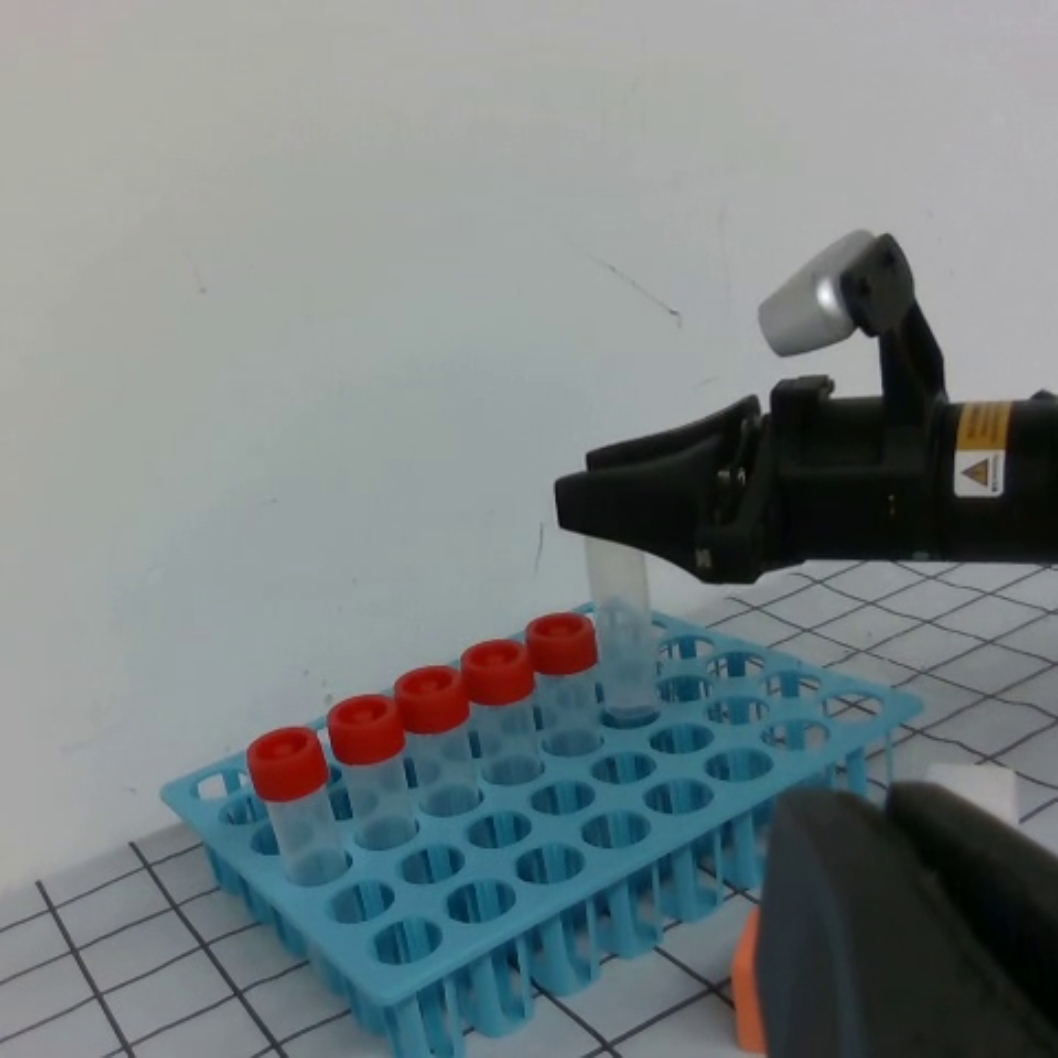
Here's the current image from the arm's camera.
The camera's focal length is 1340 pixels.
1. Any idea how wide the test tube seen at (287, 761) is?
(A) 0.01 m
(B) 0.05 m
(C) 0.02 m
(C)
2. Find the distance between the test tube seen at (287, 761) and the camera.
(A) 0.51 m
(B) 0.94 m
(A)
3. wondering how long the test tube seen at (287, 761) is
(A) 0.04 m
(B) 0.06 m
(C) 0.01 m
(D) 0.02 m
(B)
